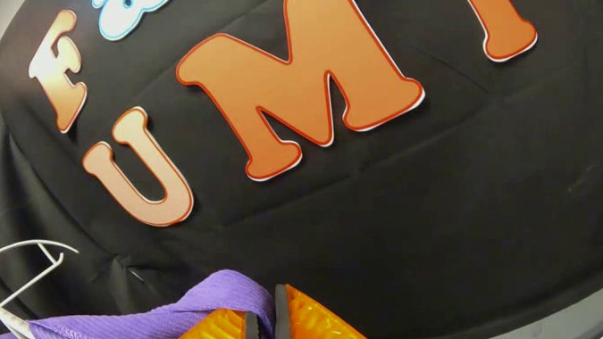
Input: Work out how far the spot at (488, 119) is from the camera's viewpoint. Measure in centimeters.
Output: Approx. 49.4 centimeters
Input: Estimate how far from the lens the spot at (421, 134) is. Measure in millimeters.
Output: Approx. 526 millimeters
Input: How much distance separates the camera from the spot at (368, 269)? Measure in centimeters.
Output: Approx. 68.5 centimeters
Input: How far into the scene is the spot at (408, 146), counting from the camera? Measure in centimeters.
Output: Approx. 53.9 centimeters
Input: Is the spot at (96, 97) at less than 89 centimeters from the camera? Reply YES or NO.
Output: YES
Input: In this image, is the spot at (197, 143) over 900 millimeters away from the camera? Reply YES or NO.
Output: NO
